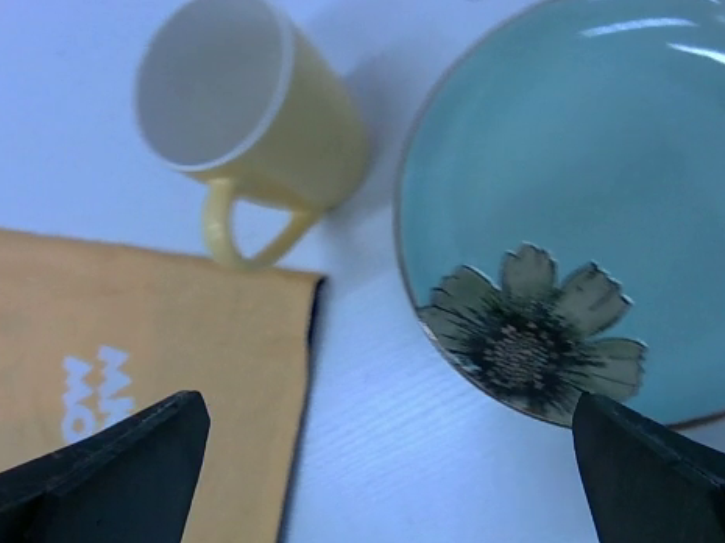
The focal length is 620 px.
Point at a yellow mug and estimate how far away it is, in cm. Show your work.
Location: (242, 103)
Edges: (182, 6), (310, 226)
Size in the image = √((310 - 182)² + (226 - 6)²) = 255 px
Physical size ≈ 11.1 cm
Depth = focal length · physical size / size in the image = 620 · 11.1 / 255 = 27.0 cm
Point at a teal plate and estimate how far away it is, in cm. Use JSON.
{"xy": [672, 181], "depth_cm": 26.2}
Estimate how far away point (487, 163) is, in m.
0.294
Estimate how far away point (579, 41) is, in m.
0.281
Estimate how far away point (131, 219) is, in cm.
38.6
